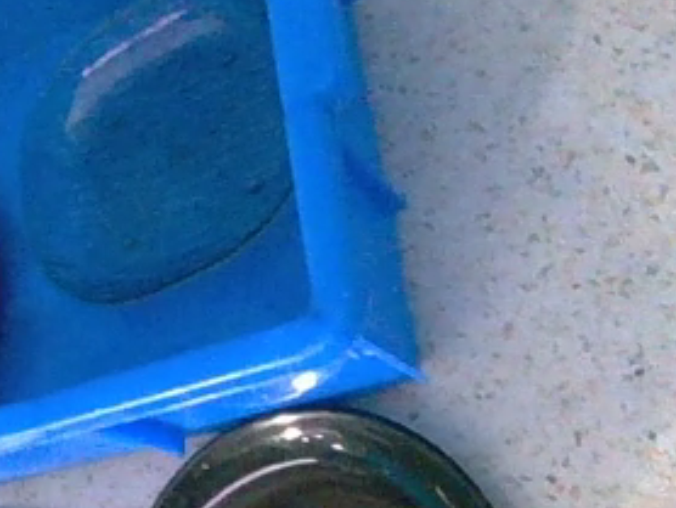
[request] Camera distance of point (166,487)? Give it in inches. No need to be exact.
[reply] around 14 in
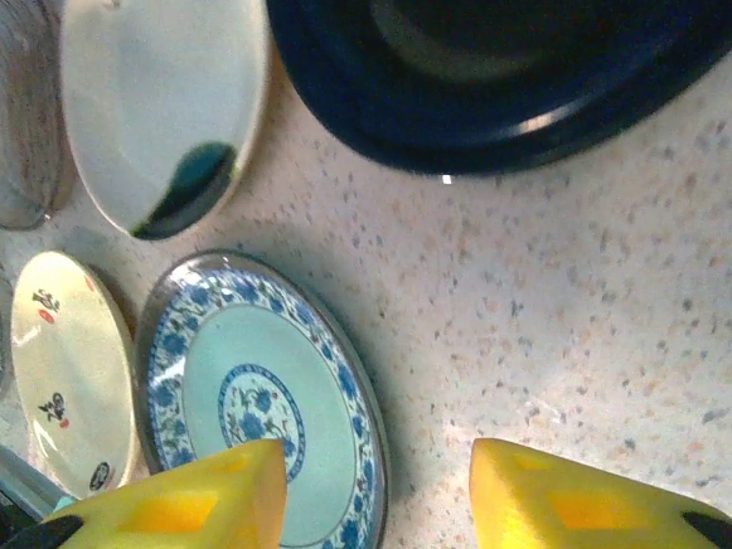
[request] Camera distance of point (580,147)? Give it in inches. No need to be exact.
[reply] around 4 in
